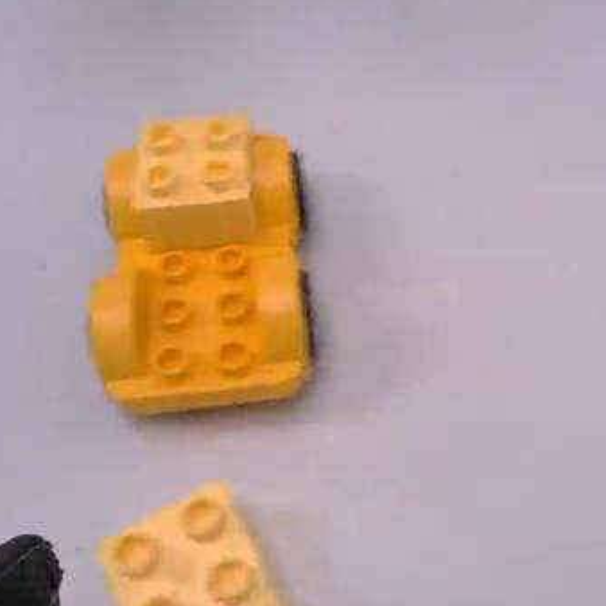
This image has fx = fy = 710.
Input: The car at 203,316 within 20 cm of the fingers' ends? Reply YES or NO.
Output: YES.
